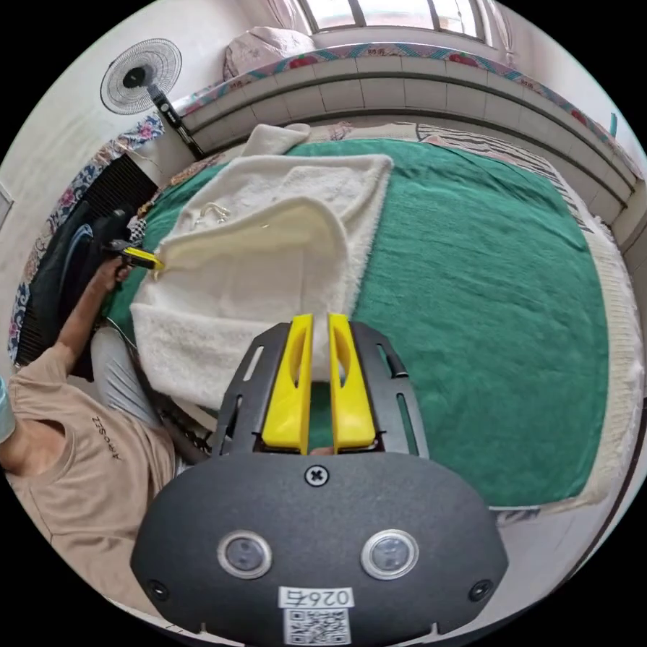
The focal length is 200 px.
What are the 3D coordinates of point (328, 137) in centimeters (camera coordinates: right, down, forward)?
(1.5, -59.2, 49.1)

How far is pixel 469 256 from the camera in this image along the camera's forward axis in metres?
0.244

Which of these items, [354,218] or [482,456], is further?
[354,218]

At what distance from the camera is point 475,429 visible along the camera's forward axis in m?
0.179

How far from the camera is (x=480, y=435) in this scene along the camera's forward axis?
0.573 ft

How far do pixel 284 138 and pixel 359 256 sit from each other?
0.510m

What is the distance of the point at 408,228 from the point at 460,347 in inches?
7.65

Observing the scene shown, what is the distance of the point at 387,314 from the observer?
0.254 meters

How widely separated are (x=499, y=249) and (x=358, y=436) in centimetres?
34.6

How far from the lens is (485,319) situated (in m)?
0.214

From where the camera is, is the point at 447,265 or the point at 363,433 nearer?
the point at 363,433

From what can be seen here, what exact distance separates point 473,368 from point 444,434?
0.085 meters

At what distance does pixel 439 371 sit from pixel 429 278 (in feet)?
0.409

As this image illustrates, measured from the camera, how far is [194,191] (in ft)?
1.922

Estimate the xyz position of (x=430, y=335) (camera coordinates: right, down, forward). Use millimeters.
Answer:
(132, 14, 231)

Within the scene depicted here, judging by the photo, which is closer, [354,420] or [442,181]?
[354,420]

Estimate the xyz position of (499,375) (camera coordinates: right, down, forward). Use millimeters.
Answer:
(214, 64, 189)

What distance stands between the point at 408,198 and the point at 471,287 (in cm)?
19.6

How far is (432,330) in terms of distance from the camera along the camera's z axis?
23.2 cm

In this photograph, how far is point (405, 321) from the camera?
245 millimetres

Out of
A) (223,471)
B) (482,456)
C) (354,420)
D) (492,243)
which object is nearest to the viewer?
(223,471)

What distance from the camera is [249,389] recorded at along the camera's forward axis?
0.246ft

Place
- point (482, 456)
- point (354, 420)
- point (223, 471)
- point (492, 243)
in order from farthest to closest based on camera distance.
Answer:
point (492, 243) > point (482, 456) > point (354, 420) > point (223, 471)
